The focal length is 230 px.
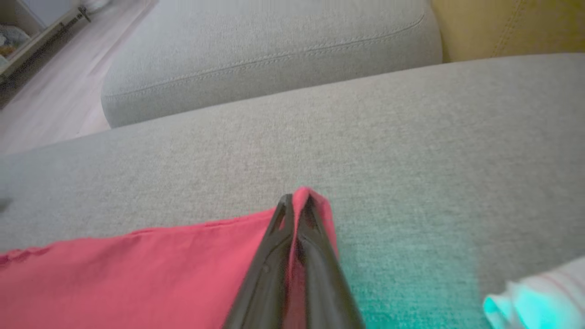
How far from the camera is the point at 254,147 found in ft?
0.492

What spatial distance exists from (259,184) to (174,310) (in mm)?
70

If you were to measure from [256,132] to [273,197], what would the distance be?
6.1cm

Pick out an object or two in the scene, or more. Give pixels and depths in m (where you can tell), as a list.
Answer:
- garment [136,274]: 0.106 m
- white cloth [539,292]
- yellow cushion [511,27]: 0.225 m

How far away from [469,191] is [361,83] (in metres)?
0.116

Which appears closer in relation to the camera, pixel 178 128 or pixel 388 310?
pixel 388 310

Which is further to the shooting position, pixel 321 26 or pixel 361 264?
pixel 321 26

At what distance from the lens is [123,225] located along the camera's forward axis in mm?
131

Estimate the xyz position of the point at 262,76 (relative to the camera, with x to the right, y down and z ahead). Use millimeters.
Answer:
(-40, -140, 294)

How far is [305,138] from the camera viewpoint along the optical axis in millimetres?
146

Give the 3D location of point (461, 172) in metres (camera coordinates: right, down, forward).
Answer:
(0.083, -0.005, 0.110)

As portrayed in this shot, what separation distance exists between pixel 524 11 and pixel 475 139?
0.719 feet

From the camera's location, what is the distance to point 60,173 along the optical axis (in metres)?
0.185

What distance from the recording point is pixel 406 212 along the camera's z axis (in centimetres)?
10.3

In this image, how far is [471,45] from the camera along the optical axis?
271mm

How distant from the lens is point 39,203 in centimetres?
16.4

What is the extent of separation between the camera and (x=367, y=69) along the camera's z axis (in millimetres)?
280

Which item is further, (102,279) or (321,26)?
(321,26)
